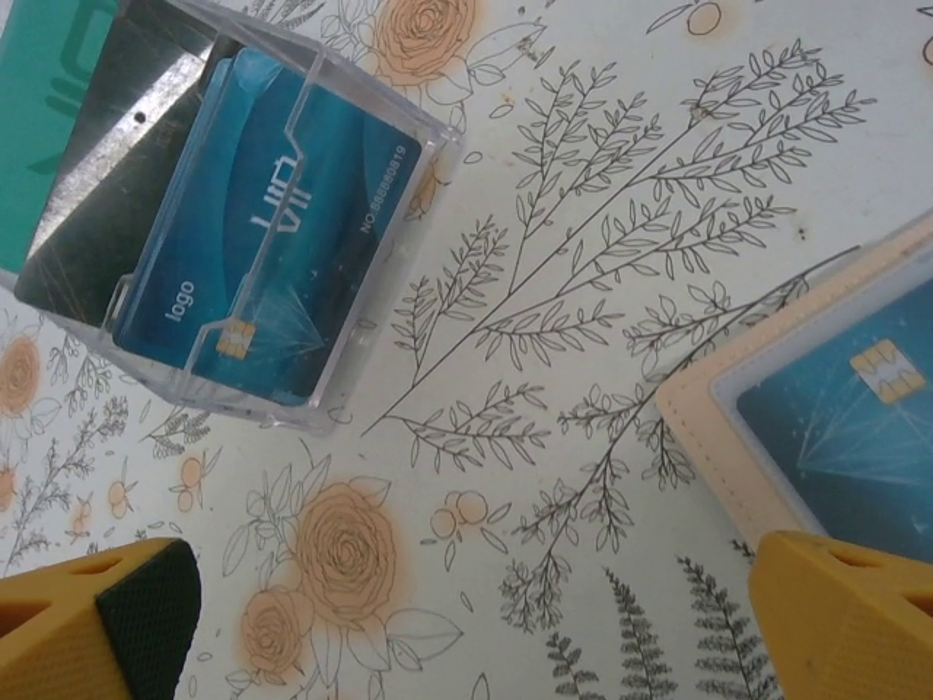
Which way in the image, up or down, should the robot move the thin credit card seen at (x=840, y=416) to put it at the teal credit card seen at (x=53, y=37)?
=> Up
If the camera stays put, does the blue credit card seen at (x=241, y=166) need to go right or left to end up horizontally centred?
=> Right
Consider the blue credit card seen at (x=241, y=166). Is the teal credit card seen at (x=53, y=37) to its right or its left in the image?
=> Left
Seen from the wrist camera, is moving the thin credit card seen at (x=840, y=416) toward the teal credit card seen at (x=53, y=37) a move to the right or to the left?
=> Left
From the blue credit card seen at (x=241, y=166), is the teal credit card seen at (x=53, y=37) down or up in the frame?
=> Up
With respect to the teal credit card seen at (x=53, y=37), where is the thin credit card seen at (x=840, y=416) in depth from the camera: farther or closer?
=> Closer
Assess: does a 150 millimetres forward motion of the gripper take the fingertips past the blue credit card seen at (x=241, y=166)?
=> Yes
